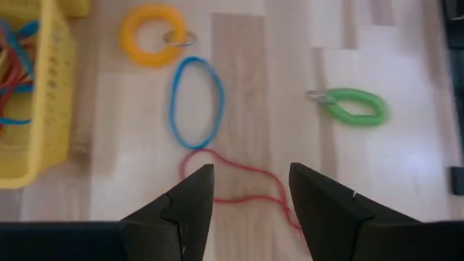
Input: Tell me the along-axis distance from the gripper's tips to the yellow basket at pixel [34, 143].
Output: 0.8 cm
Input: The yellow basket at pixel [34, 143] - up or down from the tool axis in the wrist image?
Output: up
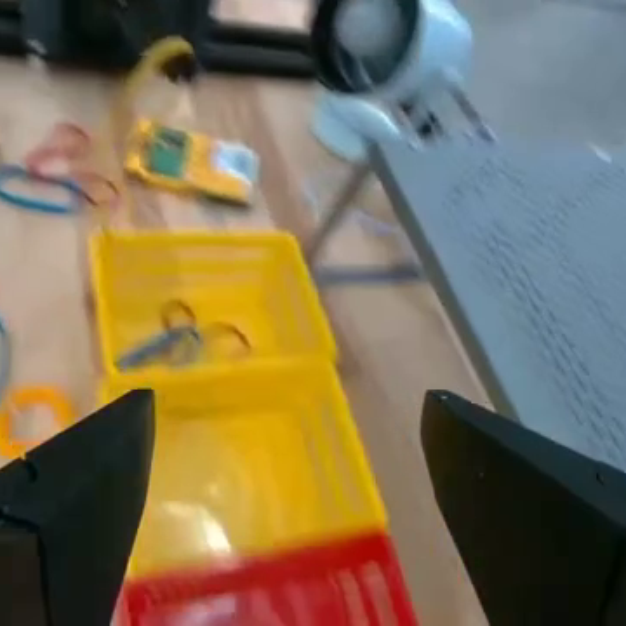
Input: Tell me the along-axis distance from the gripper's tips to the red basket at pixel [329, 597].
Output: 16.8 cm
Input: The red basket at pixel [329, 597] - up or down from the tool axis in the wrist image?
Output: down
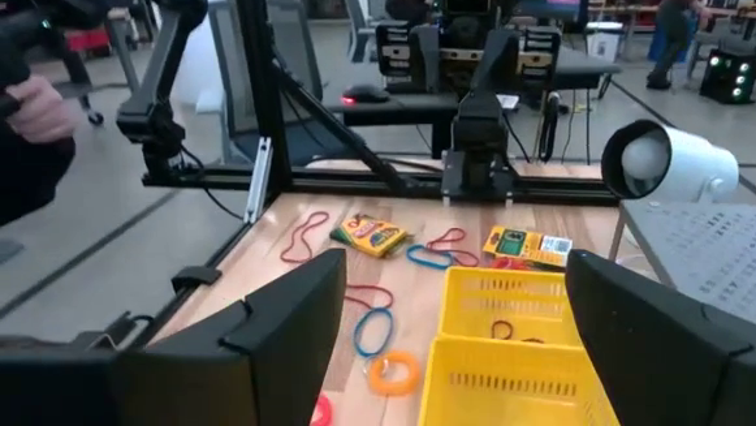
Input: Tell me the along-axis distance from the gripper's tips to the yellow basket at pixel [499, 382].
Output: 21.4 cm
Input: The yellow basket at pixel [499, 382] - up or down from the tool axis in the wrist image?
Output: down
